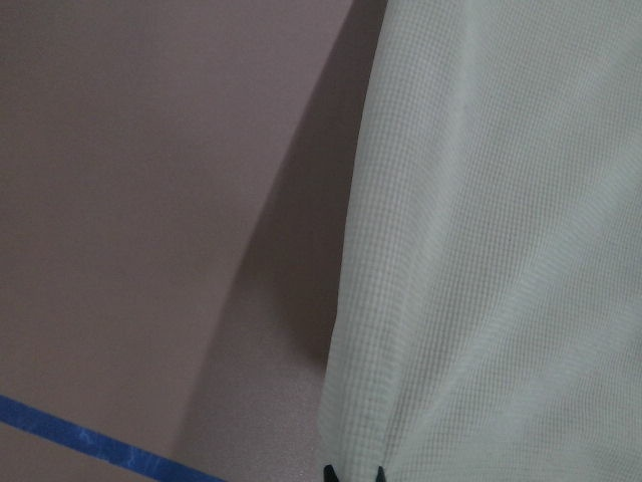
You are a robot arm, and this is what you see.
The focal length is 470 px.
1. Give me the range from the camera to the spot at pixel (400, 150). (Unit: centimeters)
17.6 cm
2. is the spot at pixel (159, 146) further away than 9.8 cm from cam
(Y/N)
Y
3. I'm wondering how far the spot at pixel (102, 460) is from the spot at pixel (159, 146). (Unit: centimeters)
13.4 cm
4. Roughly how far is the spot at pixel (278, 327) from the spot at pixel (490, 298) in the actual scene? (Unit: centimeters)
9.3 cm
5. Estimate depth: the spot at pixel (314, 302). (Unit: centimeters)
21.0 cm
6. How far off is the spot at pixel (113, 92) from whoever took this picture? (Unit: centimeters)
19.3 cm
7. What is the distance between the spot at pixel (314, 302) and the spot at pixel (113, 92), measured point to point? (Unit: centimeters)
12.3 cm
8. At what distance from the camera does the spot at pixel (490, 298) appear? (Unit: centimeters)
20.2 cm
